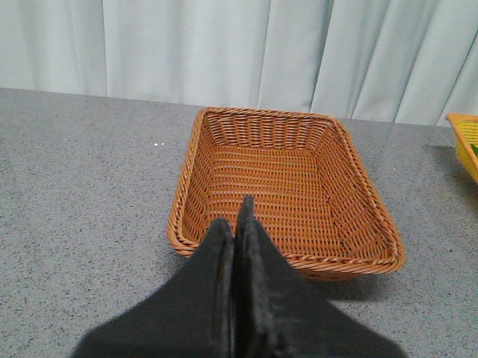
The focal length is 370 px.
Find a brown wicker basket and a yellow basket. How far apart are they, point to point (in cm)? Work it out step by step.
Brown wicker basket: at (321, 210), depth ≈ 50.1 cm
Yellow basket: at (464, 123), depth ≈ 65.1 cm
Offset in the image plane ≈ 31.4 cm
Depth offset = 65.1 − 50.1 = 15.0 cm
Straight-line distance = √(offset in the image plane² + depth offset²) = √(31.4² + 15.0²) = 34.8 cm
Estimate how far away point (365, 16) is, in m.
0.688
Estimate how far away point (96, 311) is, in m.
0.361
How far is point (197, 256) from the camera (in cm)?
9.2
